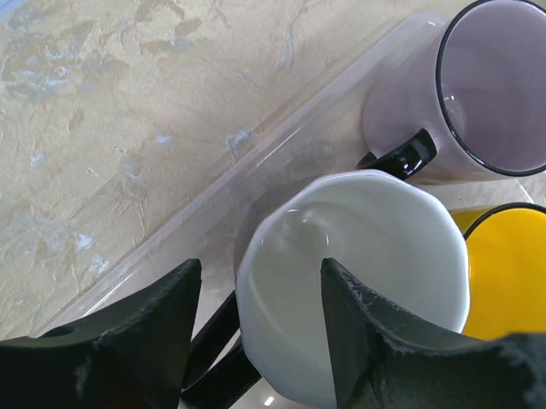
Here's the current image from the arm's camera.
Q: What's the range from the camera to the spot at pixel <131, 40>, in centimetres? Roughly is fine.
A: about 21 centimetres
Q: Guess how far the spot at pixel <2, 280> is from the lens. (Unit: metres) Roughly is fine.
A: about 0.19 metres
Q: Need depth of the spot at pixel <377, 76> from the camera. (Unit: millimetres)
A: about 246 millimetres
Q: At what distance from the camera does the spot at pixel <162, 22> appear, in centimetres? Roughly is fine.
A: about 22 centimetres
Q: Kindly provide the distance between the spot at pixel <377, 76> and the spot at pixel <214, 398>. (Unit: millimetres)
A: about 225 millimetres
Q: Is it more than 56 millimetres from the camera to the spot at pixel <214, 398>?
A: yep
